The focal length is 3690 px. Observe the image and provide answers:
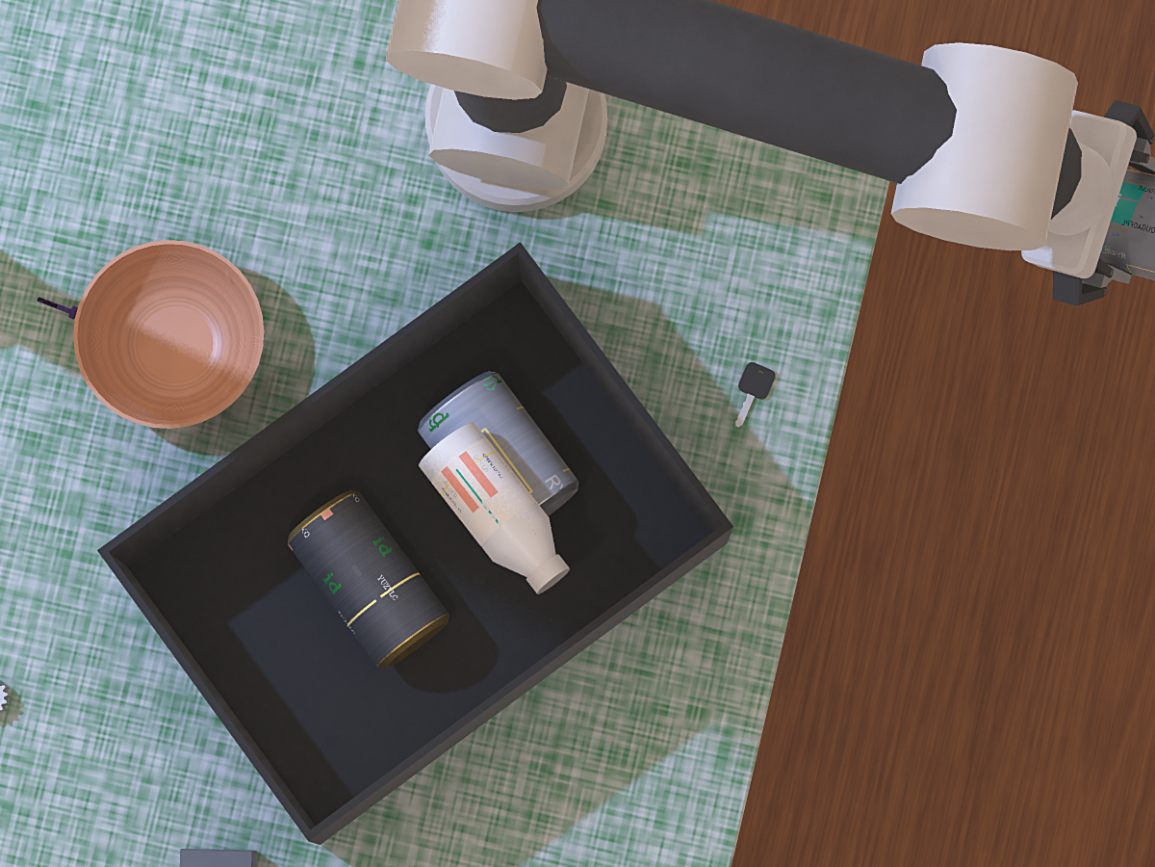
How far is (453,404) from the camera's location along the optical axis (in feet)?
8.928

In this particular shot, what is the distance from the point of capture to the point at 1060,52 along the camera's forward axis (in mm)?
3795

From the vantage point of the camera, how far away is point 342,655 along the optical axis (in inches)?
109.08

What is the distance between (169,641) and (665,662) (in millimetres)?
379

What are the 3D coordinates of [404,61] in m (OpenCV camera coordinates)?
(-0.114, -0.245, 2.430)

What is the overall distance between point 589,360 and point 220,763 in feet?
1.342

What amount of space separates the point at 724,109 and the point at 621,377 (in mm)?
304

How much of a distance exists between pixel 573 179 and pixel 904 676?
1074 millimetres

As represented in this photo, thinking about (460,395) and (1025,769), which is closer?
(460,395)

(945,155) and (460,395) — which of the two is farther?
(460,395)

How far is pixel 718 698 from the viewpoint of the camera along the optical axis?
2.769 meters

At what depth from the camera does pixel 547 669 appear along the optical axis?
2693 millimetres

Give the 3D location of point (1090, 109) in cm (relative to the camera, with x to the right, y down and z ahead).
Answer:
(52.7, -33.3, 378.7)

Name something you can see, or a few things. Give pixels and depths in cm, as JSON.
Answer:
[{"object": "bottle", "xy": [495, 506], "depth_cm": 266.1}, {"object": "can", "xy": [368, 579], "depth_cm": 271.2}]

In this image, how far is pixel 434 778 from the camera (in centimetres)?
276.2

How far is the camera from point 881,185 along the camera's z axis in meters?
2.821

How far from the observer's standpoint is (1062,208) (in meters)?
2.530
